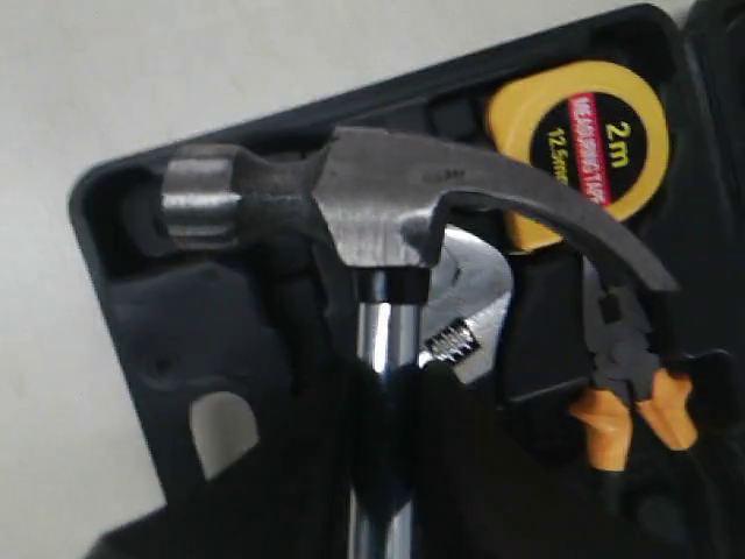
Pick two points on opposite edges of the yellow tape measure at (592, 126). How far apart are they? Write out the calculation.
Physical span ≈ 5.9 cm
Endpoints: (513, 81), (665, 168)
Span in pixels = √((665 - 513)² + (168 - 81)²) = 175 px
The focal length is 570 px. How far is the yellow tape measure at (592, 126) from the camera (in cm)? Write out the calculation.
Distance = focal length × physical span / span in pixels = 570 × 5.9 / 175 = 19.2 cm
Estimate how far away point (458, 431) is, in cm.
8.7
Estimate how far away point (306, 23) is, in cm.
20.9
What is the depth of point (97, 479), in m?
0.221
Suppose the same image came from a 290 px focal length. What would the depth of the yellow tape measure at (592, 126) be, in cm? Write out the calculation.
Distance = focal length × physical span / span in pixels = 290 × 5.9 / 175 = 9.8 cm
